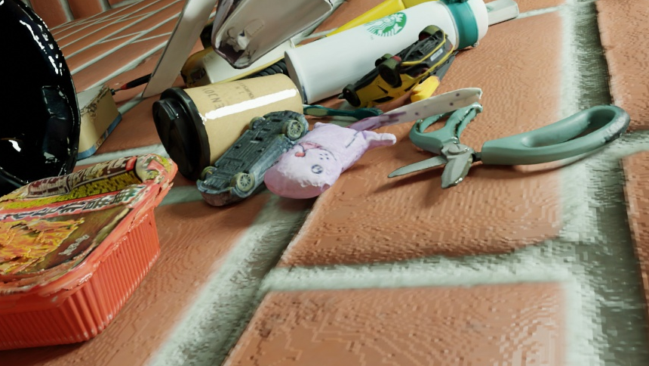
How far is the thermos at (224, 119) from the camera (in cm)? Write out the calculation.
Opposite edges: (167, 154), (289, 77)
Actual size parallel to the image plane ≈ 14.2 cm
Size in pixels = √((289 - 167)² + (154 - 77)²) = 144 px
Focal length ≈ 690 px
Distance from the camera = focal length · actual size / size in pixels = 690 · 14.2 / 144 = 68.0 cm
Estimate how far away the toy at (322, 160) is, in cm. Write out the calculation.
Opposite edges: (265, 184), (395, 136)
Actual size parallel to the image plane ≈ 11.2 cm
Size in pixels = √((395 - 265)² + (184 - 136)²) = 139 px
Distance from the camera = focal length · actual size / size in pixels = 690 · 11.2 / 139 = 55.6 cm
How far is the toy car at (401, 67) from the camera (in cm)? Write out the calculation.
Opposite edges: (353, 107), (451, 41)
Actual size parallel to the image plane ≈ 11.5 cm
Size in pixels = √((451 - 353)² + (107 - 41)²) = 118 px
Distance from the camera = focal length · actual size / size in pixels = 690 · 11.5 / 118 = 67.2 cm
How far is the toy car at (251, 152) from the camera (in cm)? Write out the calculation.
Opposite edges: (297, 112), (207, 203)
Actual size parallel to the image plane ≈ 11.4 cm
Size in pixels = √((297 - 207)² + (203 - 112)²) = 128 px
Distance from the camera = focal length · actual size / size in pixels = 690 · 11.4 / 128 = 61.5 cm
